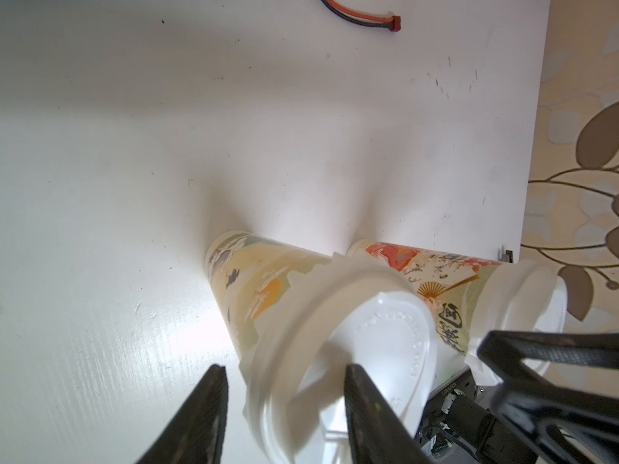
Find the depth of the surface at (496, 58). 44.4 centimetres
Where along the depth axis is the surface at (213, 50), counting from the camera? 21.0 centimetres
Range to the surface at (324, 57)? 26.9 centimetres
